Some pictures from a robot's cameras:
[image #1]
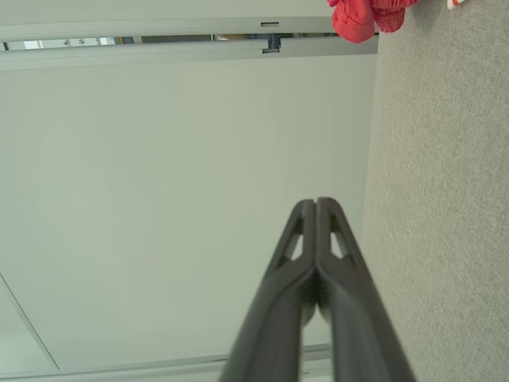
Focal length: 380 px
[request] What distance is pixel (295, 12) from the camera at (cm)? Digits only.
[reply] 70.0
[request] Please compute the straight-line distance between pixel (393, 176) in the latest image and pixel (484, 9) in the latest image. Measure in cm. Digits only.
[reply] 19.4
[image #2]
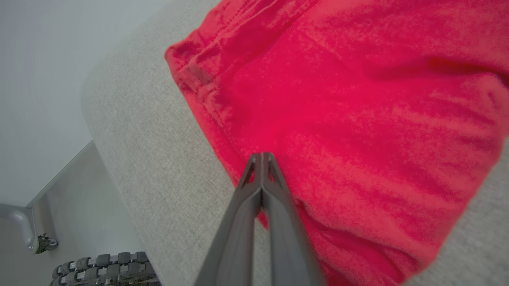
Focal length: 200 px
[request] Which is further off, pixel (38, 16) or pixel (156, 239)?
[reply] pixel (38, 16)
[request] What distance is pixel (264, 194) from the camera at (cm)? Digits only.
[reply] 7.6
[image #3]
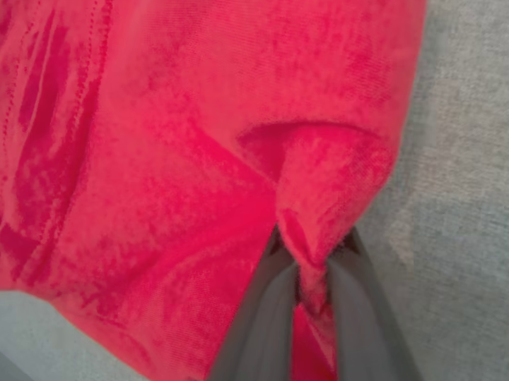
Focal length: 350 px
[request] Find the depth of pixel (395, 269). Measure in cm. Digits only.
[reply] 12.2
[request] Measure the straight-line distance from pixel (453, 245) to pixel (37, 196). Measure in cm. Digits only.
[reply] 17.4
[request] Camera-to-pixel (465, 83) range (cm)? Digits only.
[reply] 11.1
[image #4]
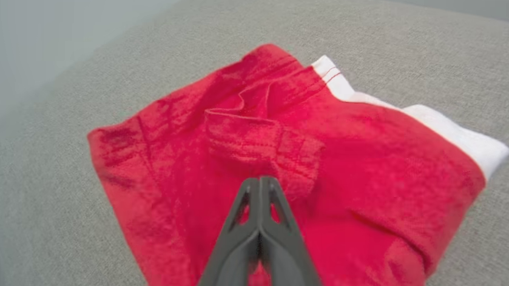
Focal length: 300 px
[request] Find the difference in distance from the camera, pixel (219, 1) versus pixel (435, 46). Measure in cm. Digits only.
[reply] 19.2
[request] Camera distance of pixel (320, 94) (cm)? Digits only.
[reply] 19.0
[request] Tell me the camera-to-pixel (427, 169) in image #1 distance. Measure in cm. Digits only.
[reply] 28.0
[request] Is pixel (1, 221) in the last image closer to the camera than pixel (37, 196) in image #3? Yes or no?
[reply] no
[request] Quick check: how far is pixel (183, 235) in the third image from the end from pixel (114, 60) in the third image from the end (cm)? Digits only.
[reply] 33.6
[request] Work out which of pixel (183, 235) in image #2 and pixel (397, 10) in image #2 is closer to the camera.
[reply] pixel (397, 10) in image #2
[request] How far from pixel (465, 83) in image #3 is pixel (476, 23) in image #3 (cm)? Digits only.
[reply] 2.2
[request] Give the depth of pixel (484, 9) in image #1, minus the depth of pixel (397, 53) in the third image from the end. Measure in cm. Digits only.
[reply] 9.6
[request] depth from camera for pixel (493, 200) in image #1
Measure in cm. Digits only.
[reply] 20.1
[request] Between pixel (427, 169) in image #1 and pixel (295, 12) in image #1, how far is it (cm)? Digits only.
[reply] 52.9
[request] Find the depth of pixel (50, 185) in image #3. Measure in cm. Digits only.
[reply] 16.8
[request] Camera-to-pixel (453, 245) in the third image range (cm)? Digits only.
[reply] 11.3
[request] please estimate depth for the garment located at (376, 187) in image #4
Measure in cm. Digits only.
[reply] 14.1
